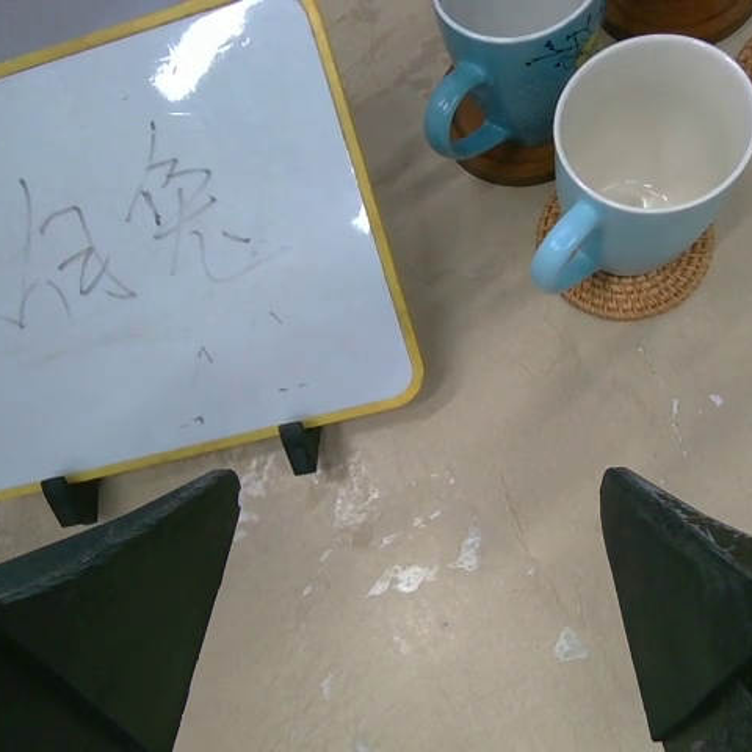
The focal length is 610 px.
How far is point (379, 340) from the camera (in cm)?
32.3
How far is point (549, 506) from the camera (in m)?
0.333
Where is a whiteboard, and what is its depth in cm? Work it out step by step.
Location: (169, 285)
Endpoints: (95, 47), (190, 453)
Apparent span = √((190 - 95)² + (453 - 47)²) = 417 px
Actual span ≈ 20.8 cm
Depth = focal length × actual span / apparent span = 610 × 20.8 / 417 = 30.4 cm
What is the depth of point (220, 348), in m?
0.327
